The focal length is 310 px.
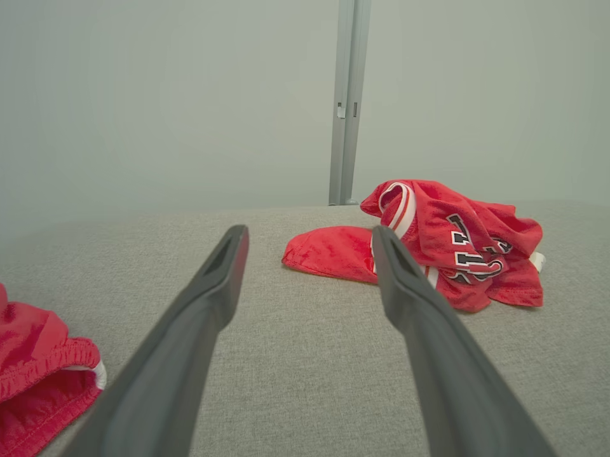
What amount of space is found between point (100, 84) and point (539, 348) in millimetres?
851

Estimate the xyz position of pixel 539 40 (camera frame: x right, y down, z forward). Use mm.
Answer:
(581, -465, 742)

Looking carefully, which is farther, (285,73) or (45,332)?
(285,73)

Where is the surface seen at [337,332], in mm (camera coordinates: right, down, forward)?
(28, 90, 272)

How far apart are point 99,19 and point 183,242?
544 mm

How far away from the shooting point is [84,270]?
1.136 ft

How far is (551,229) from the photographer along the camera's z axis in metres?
0.463

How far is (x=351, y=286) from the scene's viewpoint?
0.323 metres

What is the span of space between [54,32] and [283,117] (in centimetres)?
49.6

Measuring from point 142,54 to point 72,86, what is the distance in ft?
0.551

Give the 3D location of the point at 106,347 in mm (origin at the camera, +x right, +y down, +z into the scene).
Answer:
(-163, 98, 253)

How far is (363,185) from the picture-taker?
2.828ft

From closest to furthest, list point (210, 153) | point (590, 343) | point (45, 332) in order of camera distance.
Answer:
point (45, 332) → point (590, 343) → point (210, 153)

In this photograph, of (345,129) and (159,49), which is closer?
(159,49)

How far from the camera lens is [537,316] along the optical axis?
0.970 ft

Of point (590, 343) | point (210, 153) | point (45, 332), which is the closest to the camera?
point (45, 332)

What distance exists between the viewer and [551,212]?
530mm

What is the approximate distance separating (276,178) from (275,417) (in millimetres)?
648

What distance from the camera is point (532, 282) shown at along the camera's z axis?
302 millimetres

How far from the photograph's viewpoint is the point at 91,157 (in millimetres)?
711

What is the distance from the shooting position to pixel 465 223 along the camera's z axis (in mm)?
292

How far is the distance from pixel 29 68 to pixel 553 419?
965mm

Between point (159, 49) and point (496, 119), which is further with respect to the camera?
point (496, 119)
